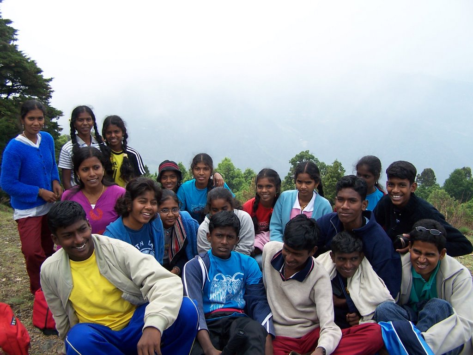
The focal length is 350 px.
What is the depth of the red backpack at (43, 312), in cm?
301.6
